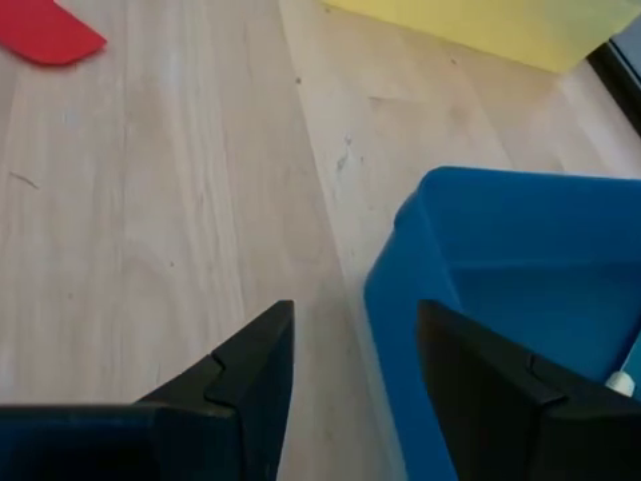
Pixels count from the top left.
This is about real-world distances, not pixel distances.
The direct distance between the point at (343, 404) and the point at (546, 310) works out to 5.1 inches.
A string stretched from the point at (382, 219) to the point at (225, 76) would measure 4.7 inches.
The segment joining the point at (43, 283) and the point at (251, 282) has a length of 3.1 inches.
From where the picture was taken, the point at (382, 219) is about 9.0 inches away.
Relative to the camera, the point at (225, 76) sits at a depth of 9.5 inches.
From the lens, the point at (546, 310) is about 9.2 inches away.
